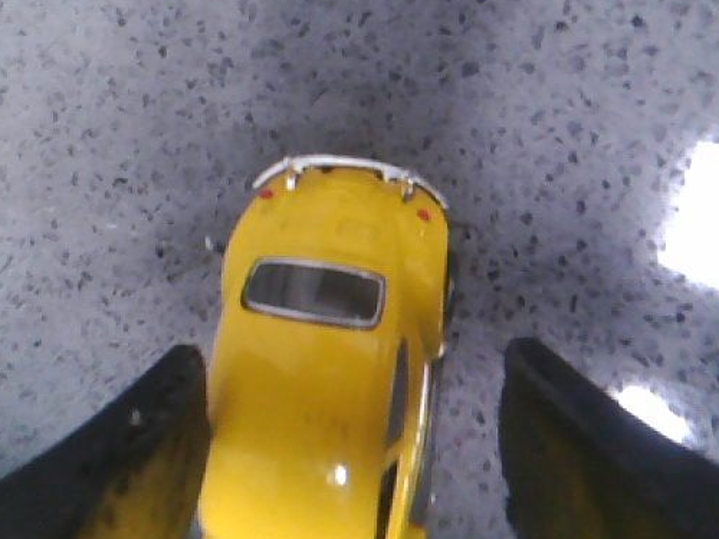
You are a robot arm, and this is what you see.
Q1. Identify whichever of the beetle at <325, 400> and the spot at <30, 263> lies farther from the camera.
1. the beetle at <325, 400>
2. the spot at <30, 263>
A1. 2. the spot at <30, 263>

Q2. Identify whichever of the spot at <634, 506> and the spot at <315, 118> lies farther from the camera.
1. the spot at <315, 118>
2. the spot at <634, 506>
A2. 1. the spot at <315, 118>

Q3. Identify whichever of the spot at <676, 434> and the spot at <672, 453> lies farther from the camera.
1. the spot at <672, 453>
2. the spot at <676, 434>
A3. 2. the spot at <676, 434>

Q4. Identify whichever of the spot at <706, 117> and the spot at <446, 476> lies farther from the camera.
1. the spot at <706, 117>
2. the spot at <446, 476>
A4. 2. the spot at <446, 476>

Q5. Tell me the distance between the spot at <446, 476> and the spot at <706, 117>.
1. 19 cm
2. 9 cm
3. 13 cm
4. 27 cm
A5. 2. 9 cm

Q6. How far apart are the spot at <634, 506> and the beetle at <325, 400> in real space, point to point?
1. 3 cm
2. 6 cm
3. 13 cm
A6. 2. 6 cm

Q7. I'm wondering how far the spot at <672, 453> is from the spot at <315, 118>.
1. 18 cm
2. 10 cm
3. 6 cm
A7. 2. 10 cm

